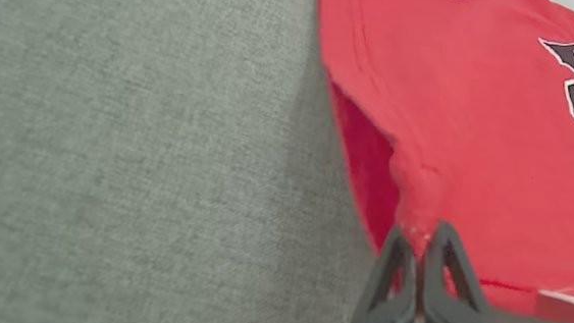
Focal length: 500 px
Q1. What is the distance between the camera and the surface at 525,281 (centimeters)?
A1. approximately 14.0 centimeters

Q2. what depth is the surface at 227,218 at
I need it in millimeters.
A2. approximately 132 millimeters

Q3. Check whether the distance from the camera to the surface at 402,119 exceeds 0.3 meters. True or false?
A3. false

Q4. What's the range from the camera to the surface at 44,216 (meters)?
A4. approximately 0.120 meters

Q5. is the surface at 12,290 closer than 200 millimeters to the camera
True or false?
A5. true

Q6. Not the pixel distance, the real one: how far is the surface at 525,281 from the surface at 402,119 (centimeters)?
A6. approximately 6.4 centimeters

